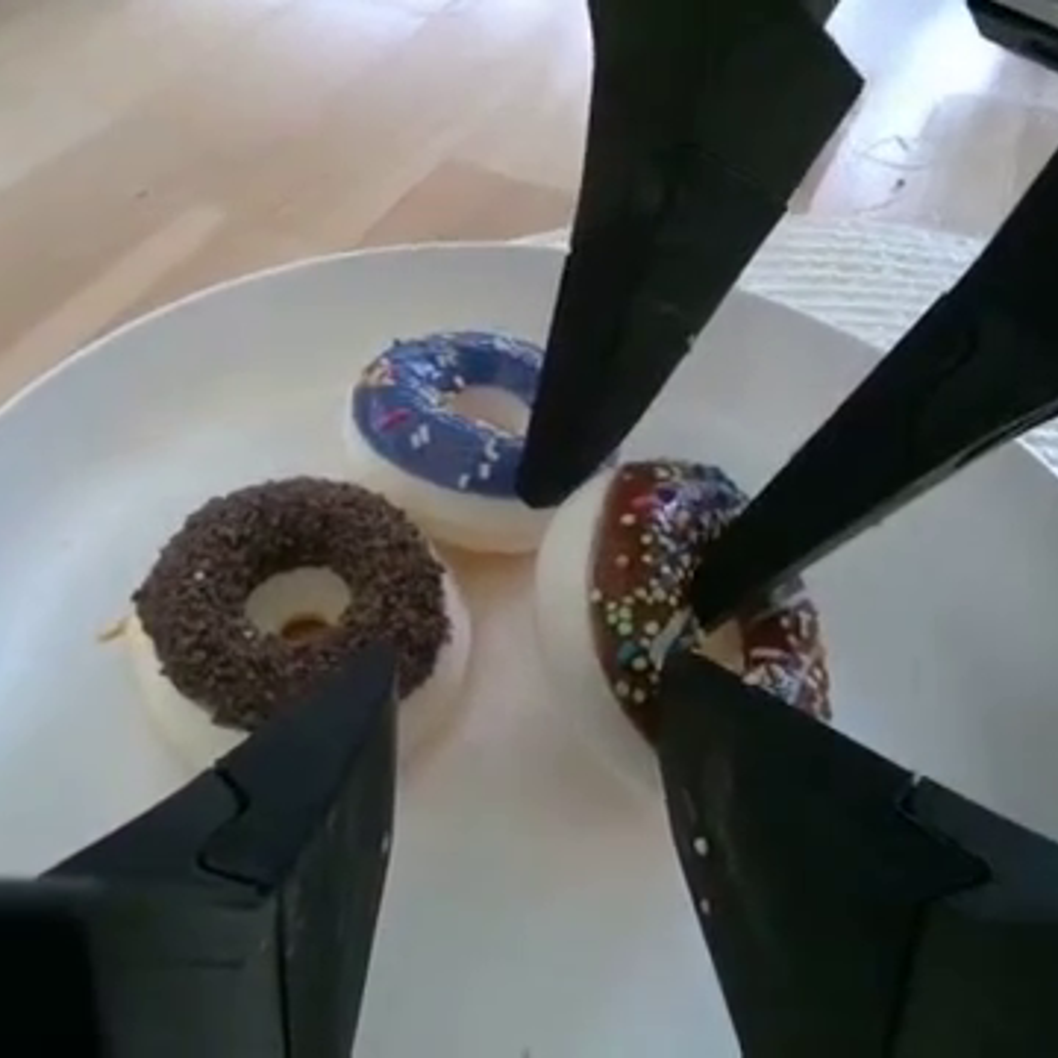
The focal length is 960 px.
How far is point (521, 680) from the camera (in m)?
0.15
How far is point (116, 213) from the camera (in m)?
0.23
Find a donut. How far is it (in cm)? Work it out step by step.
Pixel: (298, 574)
Edge pixels: (127, 625), (465, 615)
Span in pixels = √((465 - 127)² + (625 - 615)²) = 338 px
Physical span ≈ 4.7 cm
Depth = focal length × physical span / span in pixels = 960 × 4.7 / 338 = 13.3 cm
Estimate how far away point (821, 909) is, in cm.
7.0
